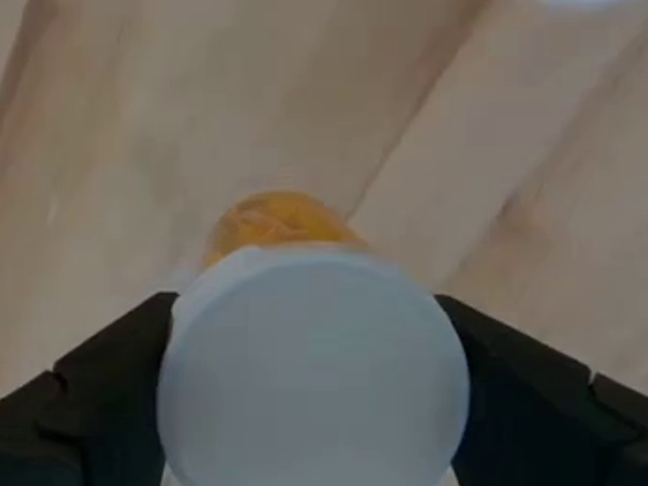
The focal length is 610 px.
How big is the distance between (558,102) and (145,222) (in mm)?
151

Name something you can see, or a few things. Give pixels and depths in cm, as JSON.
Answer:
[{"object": "orange bottle", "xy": [308, 383], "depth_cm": 8.2}]

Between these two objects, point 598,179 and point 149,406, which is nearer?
point 149,406

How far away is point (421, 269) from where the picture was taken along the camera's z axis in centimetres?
23.7

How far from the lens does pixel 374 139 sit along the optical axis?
21.3cm

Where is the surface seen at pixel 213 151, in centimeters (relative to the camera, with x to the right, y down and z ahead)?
(-4.0, -3.3, 21.2)

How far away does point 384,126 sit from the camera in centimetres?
21.1

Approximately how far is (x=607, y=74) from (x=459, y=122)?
0.048m

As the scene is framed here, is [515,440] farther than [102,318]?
No

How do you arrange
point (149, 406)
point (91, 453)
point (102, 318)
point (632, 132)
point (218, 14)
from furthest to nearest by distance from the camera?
point (102, 318) → point (632, 132) → point (218, 14) → point (149, 406) → point (91, 453)

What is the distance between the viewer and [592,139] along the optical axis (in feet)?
0.709

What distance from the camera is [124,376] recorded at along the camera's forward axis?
72 mm

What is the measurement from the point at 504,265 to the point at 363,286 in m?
0.169

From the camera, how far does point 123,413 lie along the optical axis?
70 mm

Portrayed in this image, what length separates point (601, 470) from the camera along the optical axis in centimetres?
6.2

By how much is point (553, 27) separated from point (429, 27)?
0.127ft

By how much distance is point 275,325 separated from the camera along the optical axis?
0.080 metres

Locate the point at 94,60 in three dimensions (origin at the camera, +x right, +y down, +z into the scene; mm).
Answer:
(-78, -62, 196)
